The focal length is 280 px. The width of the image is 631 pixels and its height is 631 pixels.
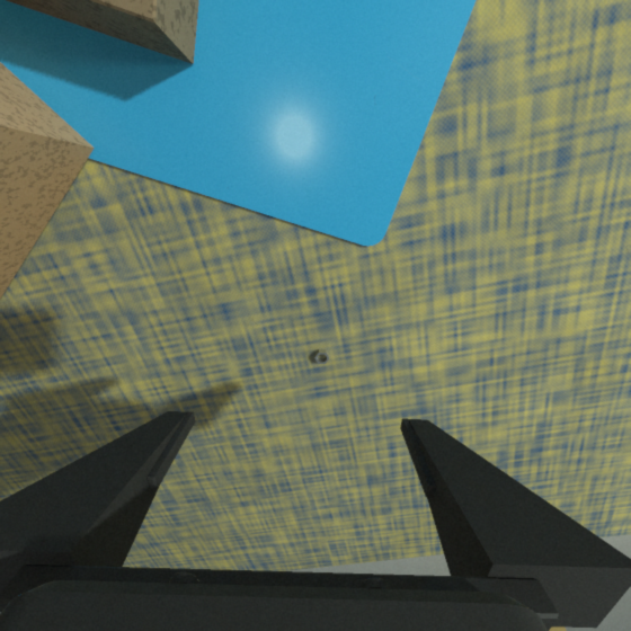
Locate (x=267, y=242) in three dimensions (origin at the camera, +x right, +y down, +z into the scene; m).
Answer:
(-0.031, -0.047, 0.177)

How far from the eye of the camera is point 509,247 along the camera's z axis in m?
0.176

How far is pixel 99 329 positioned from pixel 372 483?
265mm

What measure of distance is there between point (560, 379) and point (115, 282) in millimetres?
334

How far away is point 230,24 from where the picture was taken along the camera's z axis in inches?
5.33

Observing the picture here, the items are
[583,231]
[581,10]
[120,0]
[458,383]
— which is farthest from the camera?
[458,383]

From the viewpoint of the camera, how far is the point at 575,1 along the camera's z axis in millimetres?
132

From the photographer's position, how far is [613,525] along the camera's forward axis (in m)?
0.279

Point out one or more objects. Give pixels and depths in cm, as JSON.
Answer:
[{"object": "nut", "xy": [321, 360], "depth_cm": 20.8}]

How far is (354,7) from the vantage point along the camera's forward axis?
0.434 feet

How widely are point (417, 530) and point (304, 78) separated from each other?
0.389 meters

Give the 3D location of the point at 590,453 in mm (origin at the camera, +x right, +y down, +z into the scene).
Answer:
(241, 121, 242)

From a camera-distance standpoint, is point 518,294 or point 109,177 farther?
point 518,294

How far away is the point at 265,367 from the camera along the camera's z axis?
21.3 centimetres

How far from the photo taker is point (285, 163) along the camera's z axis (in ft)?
0.519

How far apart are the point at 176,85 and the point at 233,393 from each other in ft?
0.656

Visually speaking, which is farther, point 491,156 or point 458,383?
point 458,383

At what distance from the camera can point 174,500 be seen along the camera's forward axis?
10.78 inches
